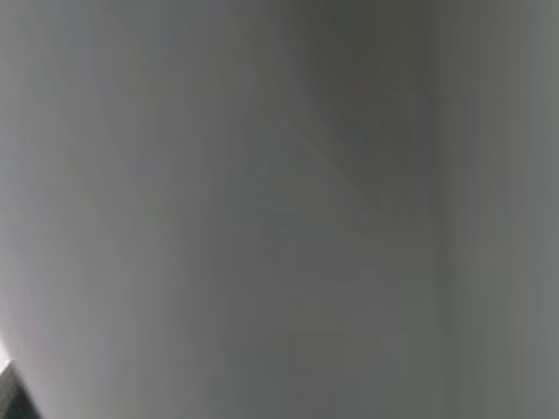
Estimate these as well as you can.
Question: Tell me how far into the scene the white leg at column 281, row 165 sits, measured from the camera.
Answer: ~5.6 cm

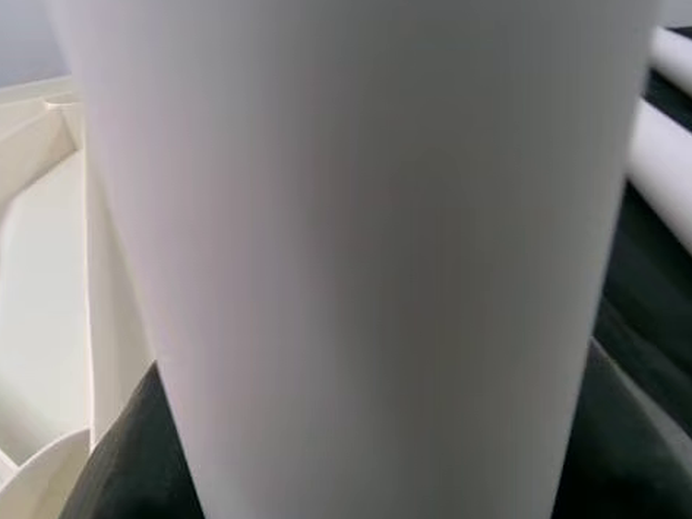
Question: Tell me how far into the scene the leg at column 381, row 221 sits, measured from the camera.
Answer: ~5.1 cm

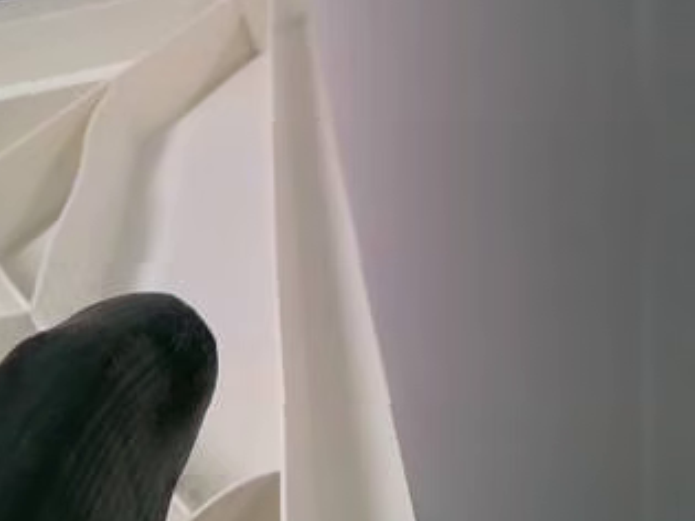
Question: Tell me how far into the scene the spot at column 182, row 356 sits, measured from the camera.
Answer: ~8.8 cm

